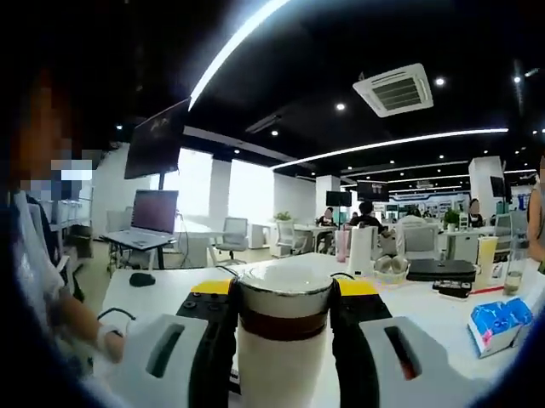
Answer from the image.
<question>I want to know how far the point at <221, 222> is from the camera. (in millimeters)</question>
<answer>Estimated at 4547 millimeters.</answer>
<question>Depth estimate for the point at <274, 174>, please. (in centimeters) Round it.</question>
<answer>About 572 centimeters.</answer>
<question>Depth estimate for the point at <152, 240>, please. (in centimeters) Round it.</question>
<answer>Somewhere near 64 centimeters.</answer>
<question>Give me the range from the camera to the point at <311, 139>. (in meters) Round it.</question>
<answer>4.13 meters, roughly.</answer>
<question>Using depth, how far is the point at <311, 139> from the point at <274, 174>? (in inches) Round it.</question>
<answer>Somewhere around 77 inches.</answer>
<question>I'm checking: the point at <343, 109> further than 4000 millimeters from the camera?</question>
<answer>no</answer>
